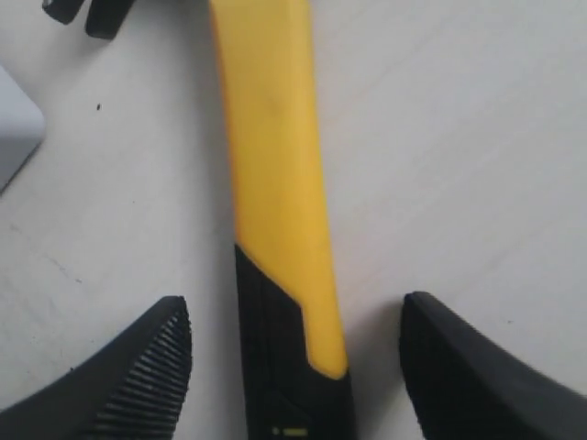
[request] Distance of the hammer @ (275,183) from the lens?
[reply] That's 4.4 in.
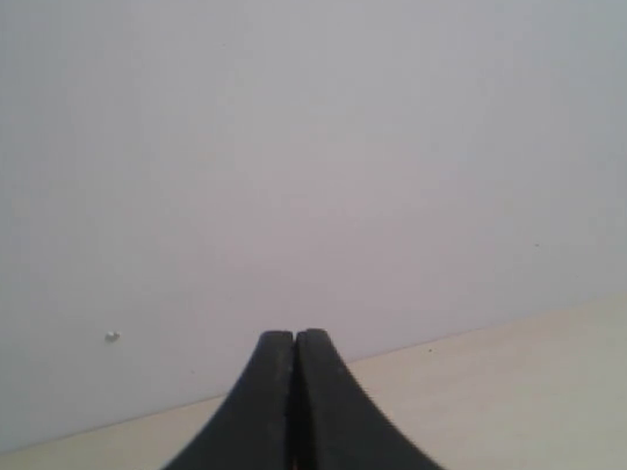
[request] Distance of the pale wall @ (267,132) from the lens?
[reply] That's 25.2 in.
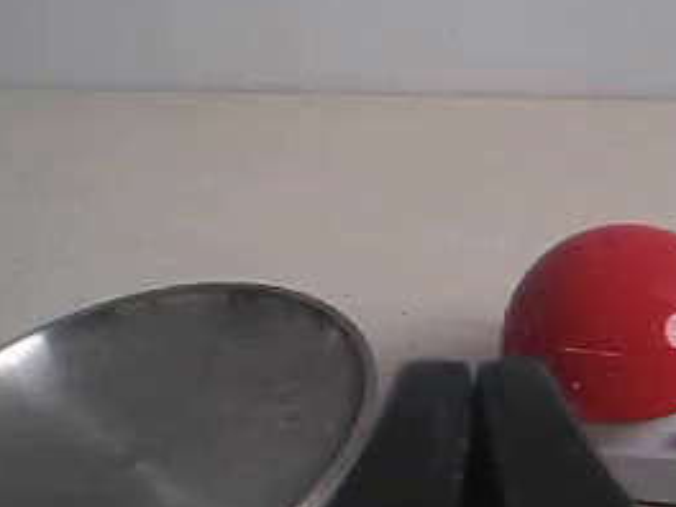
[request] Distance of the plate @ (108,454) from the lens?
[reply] That's 19.9 in.
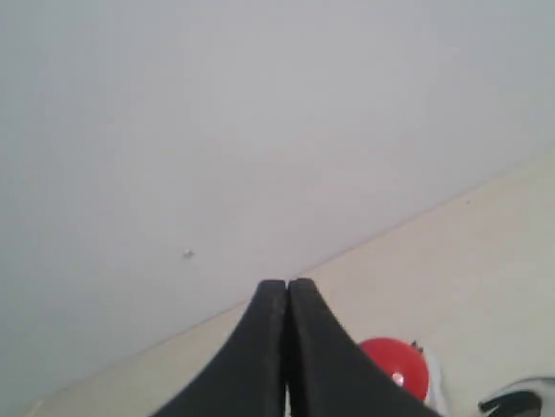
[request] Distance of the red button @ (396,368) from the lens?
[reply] That's 15.4 in.
